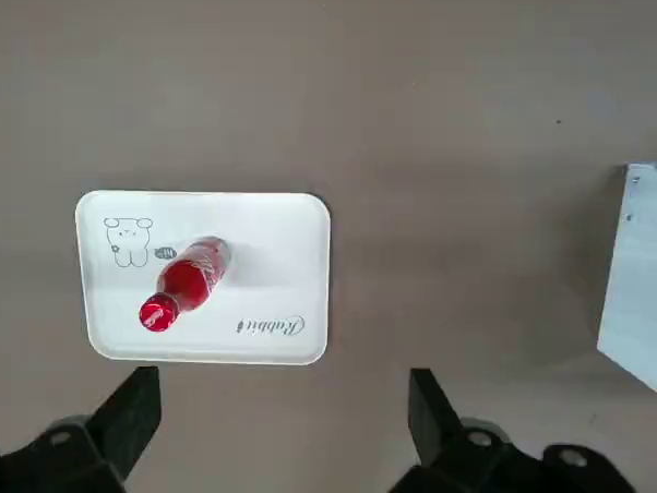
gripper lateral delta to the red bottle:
Left 11 cm.
